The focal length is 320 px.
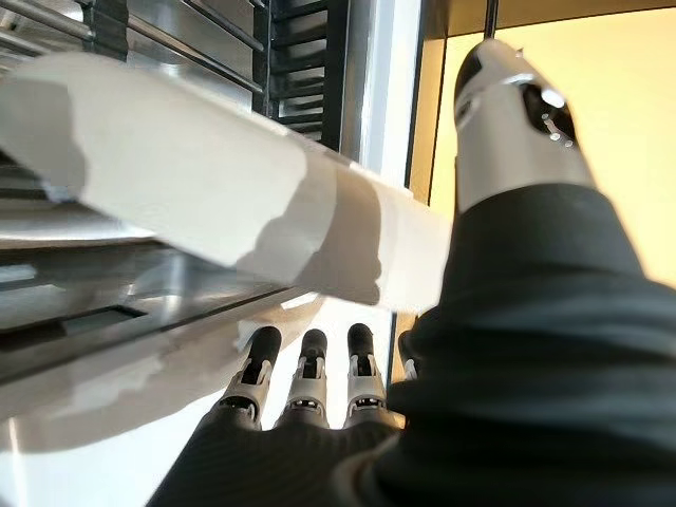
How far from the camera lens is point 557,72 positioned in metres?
0.294

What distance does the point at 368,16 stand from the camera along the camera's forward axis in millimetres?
243

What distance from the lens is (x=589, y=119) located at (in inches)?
11.38

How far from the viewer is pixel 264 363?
0.380 feet

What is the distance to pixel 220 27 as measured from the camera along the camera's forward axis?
213mm

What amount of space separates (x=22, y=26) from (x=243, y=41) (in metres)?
0.132

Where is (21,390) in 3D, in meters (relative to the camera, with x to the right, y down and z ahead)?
(-0.078, 0.034, 0.082)

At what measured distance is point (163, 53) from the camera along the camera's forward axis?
7.27 inches

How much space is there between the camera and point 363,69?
0.250 meters

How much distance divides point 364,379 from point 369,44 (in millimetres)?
251

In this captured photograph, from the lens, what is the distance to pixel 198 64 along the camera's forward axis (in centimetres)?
20.3

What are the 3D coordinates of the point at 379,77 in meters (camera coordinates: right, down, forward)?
(0.042, -0.151, 0.270)

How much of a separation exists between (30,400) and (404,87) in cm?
32.7

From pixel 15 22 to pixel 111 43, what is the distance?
3.7 centimetres
